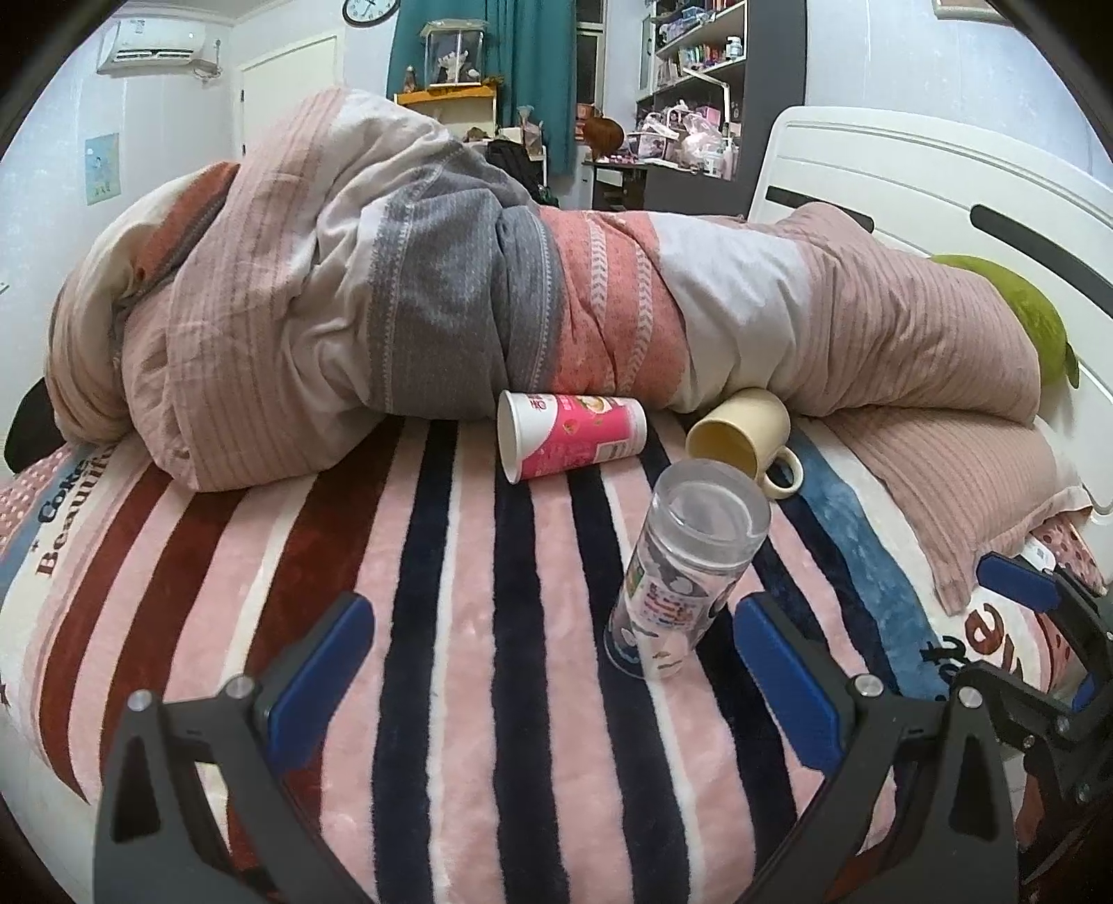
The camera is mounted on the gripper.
To touch the mug at (748, 431) and then the paper cup at (547, 434), should the gripper travel to the right or left? left
A tool is carried from the mug at (748, 431) straight over to the paper cup at (547, 434). Does it head left or right in the picture? left
